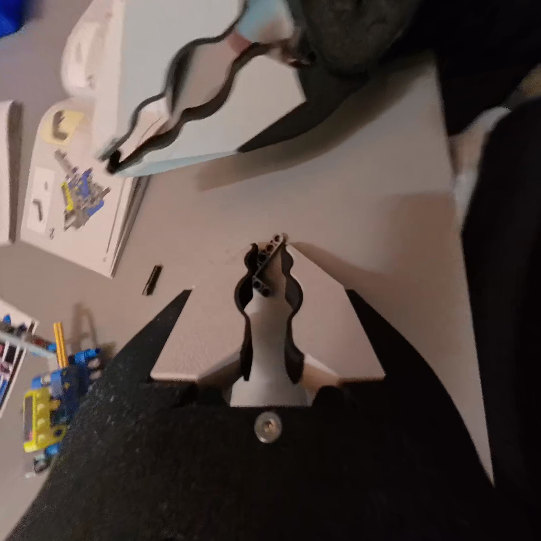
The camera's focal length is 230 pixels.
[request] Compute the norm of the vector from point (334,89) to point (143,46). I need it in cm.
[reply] 8.1
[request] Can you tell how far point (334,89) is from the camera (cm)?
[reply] 10.8
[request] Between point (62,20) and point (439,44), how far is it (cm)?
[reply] 32.8
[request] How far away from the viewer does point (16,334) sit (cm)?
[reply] 14.7
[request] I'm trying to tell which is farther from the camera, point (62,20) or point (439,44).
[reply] point (62,20)
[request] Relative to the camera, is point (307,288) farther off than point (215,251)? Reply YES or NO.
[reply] NO.
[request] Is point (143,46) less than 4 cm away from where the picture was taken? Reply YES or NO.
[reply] NO.
